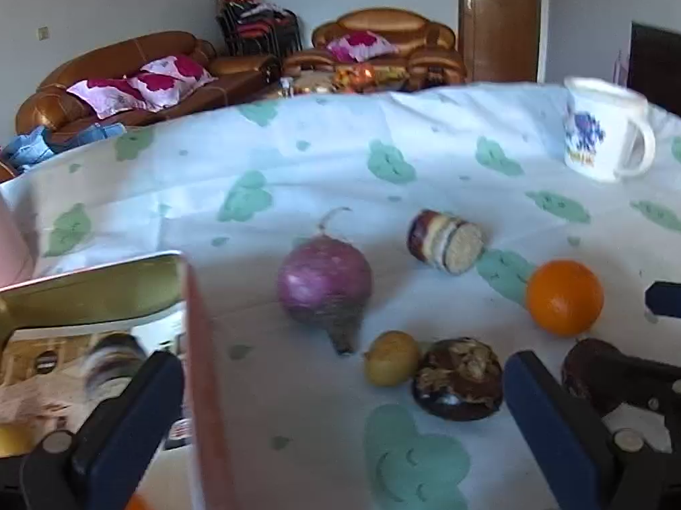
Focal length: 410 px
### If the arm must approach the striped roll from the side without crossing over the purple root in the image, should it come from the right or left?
Right.

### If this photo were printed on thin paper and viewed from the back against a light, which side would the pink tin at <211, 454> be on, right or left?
Right.

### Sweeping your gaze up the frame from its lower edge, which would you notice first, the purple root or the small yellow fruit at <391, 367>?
The small yellow fruit.

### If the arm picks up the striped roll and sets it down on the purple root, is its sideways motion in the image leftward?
Yes.

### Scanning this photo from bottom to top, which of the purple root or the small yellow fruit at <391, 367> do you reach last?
The purple root.

